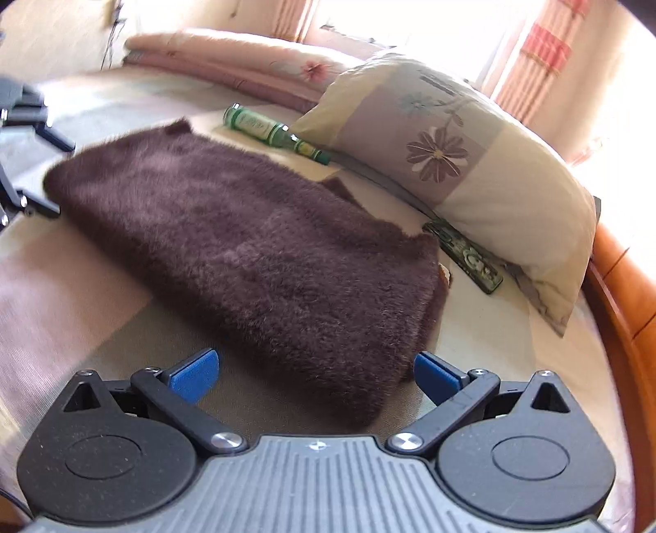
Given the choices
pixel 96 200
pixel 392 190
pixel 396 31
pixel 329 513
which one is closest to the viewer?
pixel 329 513

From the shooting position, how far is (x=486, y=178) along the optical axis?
1.460 feet

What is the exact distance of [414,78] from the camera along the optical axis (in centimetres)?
48.0

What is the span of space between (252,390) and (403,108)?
516 mm

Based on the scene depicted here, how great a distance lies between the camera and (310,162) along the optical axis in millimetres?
527

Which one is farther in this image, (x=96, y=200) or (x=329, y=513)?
(x=96, y=200)

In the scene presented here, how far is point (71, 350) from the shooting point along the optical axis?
0.158 meters

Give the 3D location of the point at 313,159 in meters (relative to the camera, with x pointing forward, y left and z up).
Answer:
(0.537, 0.006, 0.226)

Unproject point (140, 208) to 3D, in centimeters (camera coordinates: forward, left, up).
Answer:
(23.9, 16.0, 6.7)

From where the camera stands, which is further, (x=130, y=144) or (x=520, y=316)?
(x=520, y=316)

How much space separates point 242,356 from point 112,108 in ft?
2.182

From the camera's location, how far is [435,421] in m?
0.063

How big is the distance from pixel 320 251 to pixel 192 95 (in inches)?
27.43

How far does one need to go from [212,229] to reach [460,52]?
2.565 meters

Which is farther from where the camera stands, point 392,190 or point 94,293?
point 392,190

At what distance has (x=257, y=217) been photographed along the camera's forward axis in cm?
29.5

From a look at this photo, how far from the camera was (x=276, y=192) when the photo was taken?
34.3 cm

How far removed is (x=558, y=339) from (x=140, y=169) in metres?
0.670

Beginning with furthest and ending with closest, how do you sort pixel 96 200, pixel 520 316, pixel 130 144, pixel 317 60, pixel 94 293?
pixel 317 60, pixel 520 316, pixel 130 144, pixel 96 200, pixel 94 293

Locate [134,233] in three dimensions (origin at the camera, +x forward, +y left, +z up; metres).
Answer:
(0.210, 0.145, 0.038)

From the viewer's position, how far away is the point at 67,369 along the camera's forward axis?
0.487ft

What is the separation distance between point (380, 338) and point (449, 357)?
0.398ft

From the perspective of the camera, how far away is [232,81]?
2.605 feet
